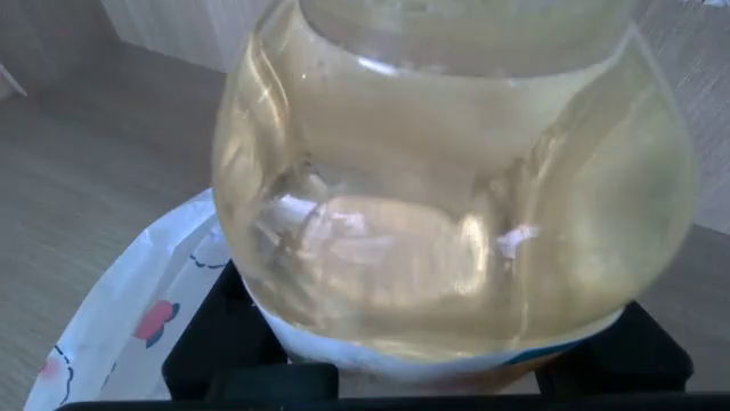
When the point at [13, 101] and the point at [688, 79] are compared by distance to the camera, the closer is the point at [688, 79].
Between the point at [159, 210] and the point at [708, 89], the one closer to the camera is the point at [708, 89].
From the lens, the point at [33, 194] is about 36.2 cm away.
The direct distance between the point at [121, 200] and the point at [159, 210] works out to 4.2 cm.
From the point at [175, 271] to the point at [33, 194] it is 23.0 cm.
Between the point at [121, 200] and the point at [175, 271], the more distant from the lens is the point at [121, 200].
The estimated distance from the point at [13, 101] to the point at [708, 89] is 69.0 cm.
